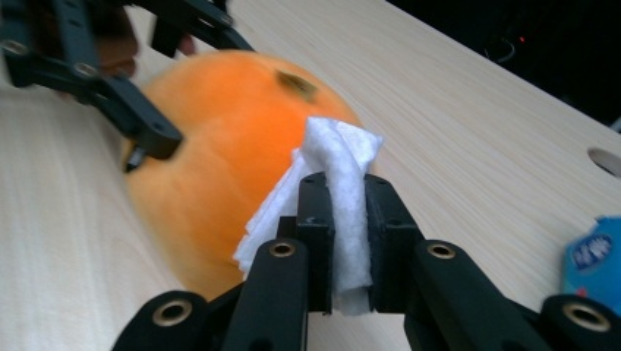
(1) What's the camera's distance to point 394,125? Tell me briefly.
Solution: Depth: 13 inches.
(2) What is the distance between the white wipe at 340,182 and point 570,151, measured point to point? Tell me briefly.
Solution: They're about 15 inches apart.
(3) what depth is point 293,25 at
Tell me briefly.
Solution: The camera is 18 inches from point 293,25.
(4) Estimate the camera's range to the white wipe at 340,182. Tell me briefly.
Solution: 4 inches from the camera.
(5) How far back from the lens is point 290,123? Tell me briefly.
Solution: It's about 5 inches away.
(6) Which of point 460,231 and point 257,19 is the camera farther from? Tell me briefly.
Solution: Point 257,19, it's more distant.
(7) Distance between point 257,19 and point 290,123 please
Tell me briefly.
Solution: I get 15 inches.
